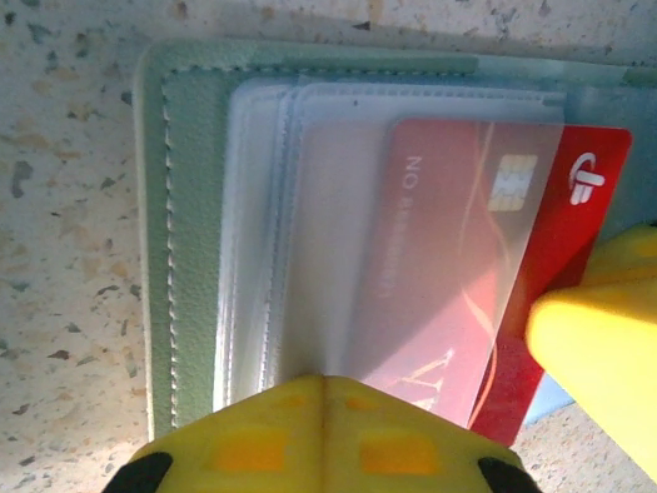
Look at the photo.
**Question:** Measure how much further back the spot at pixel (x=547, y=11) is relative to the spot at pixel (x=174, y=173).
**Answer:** 0.9 inches.

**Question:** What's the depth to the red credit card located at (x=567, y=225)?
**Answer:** 3.9 inches.

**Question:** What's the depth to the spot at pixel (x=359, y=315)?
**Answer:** 3.6 inches.

